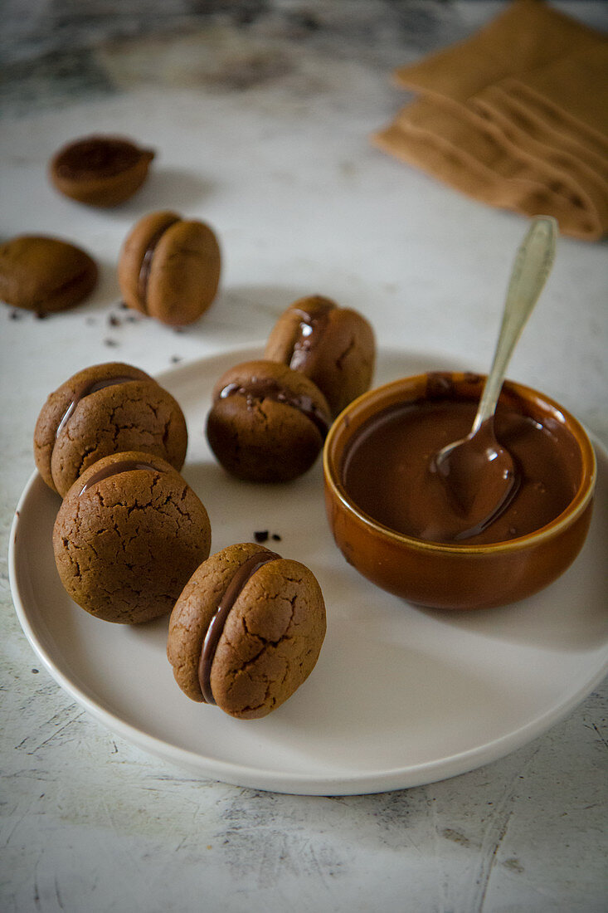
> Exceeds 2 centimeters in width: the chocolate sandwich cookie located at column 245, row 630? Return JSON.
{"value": true}
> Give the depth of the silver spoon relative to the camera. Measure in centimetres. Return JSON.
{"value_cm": 41.2}
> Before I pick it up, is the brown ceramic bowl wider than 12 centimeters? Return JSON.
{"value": false}
